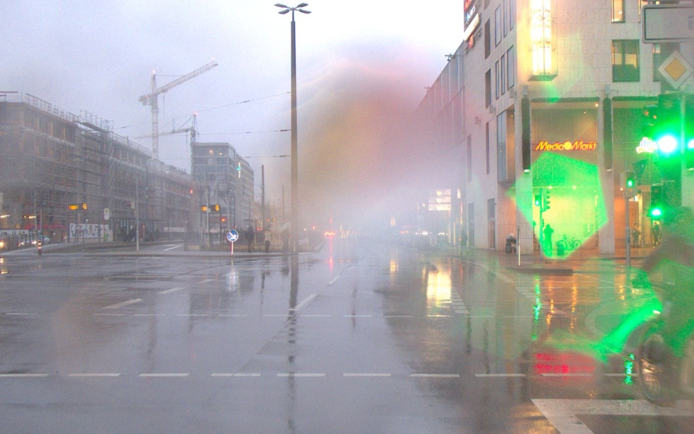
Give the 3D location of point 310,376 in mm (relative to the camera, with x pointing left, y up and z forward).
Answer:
(372, -1562, 7407)

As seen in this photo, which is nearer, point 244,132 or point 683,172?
point 244,132

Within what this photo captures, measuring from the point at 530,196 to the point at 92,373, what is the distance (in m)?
39.3

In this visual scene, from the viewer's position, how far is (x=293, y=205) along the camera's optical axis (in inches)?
1784

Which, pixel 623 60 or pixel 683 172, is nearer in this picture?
pixel 623 60

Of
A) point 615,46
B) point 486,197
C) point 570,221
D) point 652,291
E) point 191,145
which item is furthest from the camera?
point 486,197

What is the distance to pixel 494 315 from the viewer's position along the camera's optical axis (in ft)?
180

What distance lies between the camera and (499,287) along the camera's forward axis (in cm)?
5011

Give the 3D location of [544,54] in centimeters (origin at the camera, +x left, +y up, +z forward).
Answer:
(-289, 228, 1042)

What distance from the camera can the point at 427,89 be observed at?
2184 inches

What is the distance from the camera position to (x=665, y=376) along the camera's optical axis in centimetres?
558

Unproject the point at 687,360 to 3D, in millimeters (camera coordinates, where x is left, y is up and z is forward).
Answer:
(-2570, -1032, 5278)

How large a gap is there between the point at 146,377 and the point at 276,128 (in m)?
32.5

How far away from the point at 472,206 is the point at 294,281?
21.1m

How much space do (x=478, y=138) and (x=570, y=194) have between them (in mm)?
9619

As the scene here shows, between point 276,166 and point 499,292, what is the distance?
19.7m

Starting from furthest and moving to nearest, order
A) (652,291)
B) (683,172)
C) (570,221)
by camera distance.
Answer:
(570,221) > (683,172) > (652,291)

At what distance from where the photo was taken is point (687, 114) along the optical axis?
43.8 m

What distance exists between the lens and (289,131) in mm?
45302

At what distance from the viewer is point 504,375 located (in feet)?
24.7

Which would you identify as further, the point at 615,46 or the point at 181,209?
the point at 181,209

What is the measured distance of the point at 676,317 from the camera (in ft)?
17.4

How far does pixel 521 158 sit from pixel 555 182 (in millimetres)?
4876
